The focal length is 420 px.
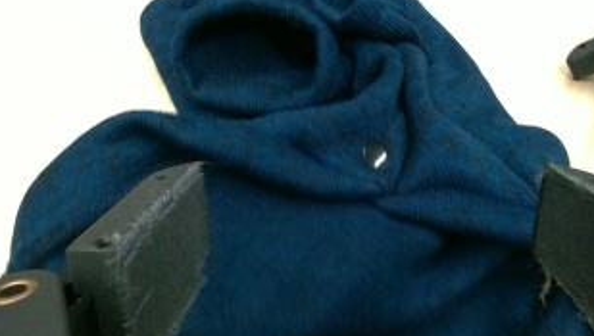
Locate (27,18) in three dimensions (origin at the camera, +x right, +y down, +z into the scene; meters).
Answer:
(-0.167, -0.094, 0.274)

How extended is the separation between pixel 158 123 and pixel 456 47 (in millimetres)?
173

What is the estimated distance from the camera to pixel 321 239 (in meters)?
0.183

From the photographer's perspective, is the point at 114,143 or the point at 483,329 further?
the point at 114,143

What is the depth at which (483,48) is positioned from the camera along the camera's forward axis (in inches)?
10.72

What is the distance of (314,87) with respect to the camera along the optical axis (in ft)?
0.722

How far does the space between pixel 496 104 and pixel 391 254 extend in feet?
0.360

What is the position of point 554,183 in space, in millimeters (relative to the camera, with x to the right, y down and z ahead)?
(57, 3, 87)

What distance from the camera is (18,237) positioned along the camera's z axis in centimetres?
18.5

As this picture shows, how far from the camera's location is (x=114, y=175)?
0.642ft

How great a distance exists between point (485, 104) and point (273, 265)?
142mm

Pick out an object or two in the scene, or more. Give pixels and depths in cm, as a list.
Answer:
- garment [331, 168]: 19.7 cm

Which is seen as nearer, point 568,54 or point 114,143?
point 114,143

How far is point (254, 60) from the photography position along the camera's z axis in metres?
0.234

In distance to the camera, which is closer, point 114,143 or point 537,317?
point 537,317

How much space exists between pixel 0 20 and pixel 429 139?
10.60 inches

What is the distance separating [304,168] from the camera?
0.637 feet

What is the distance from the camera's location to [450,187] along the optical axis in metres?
0.185
